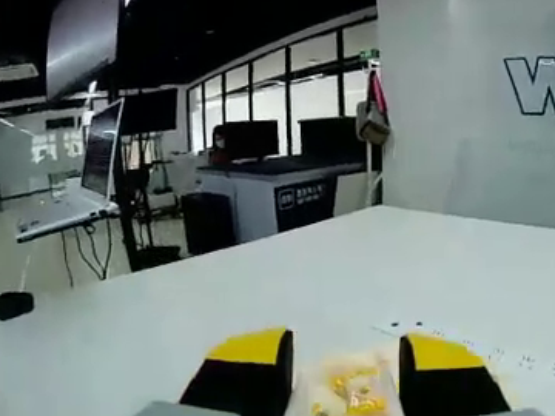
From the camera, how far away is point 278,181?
2.199 metres

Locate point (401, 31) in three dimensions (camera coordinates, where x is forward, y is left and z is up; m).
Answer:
(2.145, -0.929, 1.397)

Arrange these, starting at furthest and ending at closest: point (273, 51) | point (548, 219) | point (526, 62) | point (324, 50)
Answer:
1. point (273, 51)
2. point (324, 50)
3. point (526, 62)
4. point (548, 219)

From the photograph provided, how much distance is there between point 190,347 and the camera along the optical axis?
39.3 centimetres

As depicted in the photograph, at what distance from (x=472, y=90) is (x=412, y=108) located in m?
0.494

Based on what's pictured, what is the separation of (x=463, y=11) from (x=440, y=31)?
286 mm

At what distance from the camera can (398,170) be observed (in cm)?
243.5

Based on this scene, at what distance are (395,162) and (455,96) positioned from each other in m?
0.729

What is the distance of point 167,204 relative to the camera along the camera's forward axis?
4.433 m

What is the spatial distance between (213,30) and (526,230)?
4086 millimetres

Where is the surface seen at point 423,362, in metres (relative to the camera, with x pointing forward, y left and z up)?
(0.091, -0.046, -0.053)

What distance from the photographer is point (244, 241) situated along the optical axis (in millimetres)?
2573

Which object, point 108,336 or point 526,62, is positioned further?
point 526,62

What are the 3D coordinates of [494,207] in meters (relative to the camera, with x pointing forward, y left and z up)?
(0.799, -0.628, -0.006)

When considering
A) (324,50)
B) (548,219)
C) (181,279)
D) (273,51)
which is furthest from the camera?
(273,51)

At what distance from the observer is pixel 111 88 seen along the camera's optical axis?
26.74 inches

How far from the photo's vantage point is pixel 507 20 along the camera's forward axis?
162.7 centimetres

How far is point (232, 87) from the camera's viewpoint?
5048 mm

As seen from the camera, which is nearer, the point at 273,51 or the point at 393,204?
the point at 393,204

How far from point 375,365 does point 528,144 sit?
0.814 meters

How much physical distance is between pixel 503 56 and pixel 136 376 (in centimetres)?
261.6

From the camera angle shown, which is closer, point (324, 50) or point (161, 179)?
point (324, 50)

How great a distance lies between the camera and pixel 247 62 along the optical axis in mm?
4658
